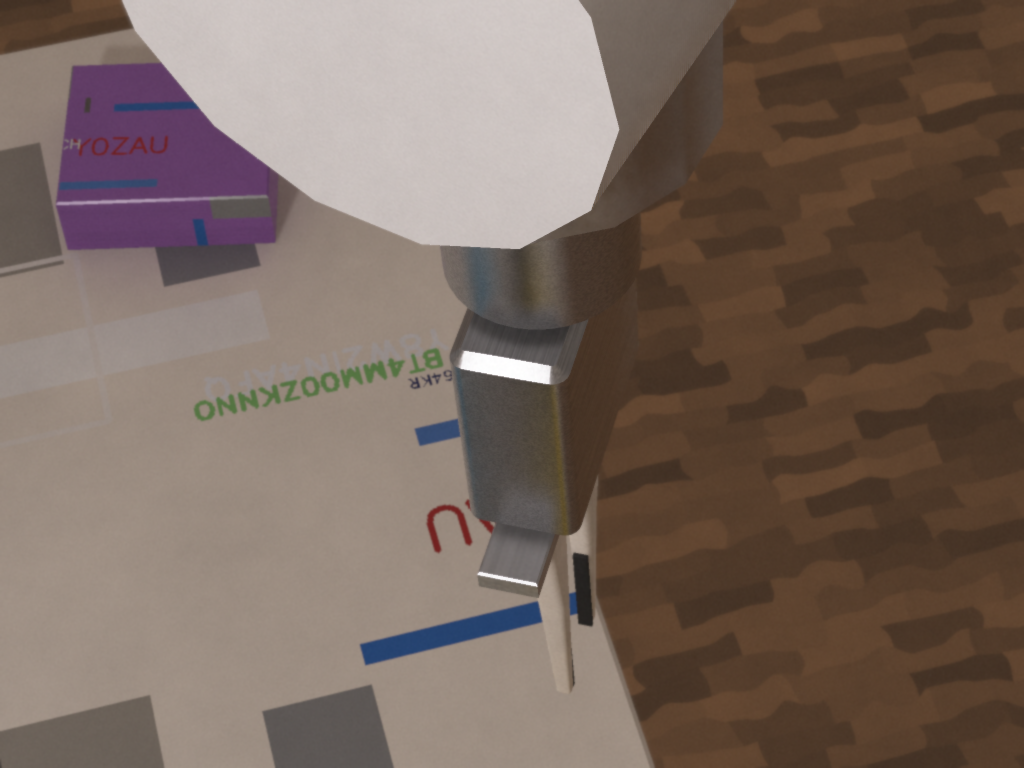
Q1. Guess how far the point at (x=92, y=227) is from the lens. I need it in inches.
A1. 36.2

Q2. Determine whether the box at (x=155, y=167) or the point at (x=107, y=25) is closer to the camera.
A2. box at (x=155, y=167)

Q3. I need the actual distance from the point at (x=965, y=177) to the box at (x=155, y=167), not the on-screen one. I need it in inches.
A3. 55.0

Q4. Give me the range from the camera to the point at (x=845, y=49). I need it in inches.
A4. 90.2

